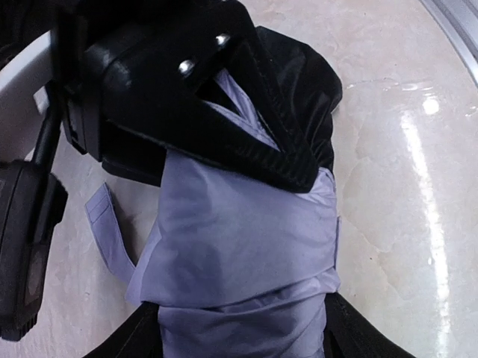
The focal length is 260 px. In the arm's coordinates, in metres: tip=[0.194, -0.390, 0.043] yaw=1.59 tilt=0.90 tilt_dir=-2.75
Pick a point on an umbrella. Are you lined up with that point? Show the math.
Umbrella: at (239, 246)
Spot straight below the gripper: (242, 309)
Offset right in the image ≈ 0.007 m
Offset up in the image ≈ 0.024 m
Image right, in the arm's axes = (cos(yaw), sin(yaw)) = (cos(1.59), sin(1.59)) = (-0.019, 1.000)
Image up, in the arm's axes = (-sin(yaw), cos(yaw)) = (-1.000, -0.019)
Move = offset right · image right + offset up · image up = 0.007 · (-0.019, 1.000) + 0.024 · (-1.000, -0.019) = (-0.024, 0.007) m
Target = tip + move = (0.194, -0.390) + (-0.024, 0.007) = (0.170, -0.383) m
Length of the move = √((-0.024)² + 0.007²) = 0.025 m
Lined up (within 0.02 m)? 0.025 ≥ 0.02, so no
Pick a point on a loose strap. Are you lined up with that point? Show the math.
Loose strap: at (104, 231)
Spot straight below the gripper: (242, 309)
Offset right in the image ≈ -0.130 m
Offset up in the image ≈ 0.044 m
Image right, in the arm's axes = (cos(yaw), sin(yaw)) = (cos(1.59), sin(1.59)) = (-0.019, 1.000)
Image up, in the arm's axes = (-sin(yaw), cos(yaw)) = (-1.000, -0.019)
Move = offset right · image right + offset up · image up = -0.130 · (-0.019, 1.000) + 0.044 · (-1.000, -0.019) = (-0.042, -0.131) m
Target = tip + move = (0.194, -0.390) + (-0.042, -0.131) = (0.152, -0.521) m
Length of the move = √((-0.042)² + (-0.131)²) = 0.138 m
Lined up (within 0.02 m)? 0.138 ≥ 0.02, so no
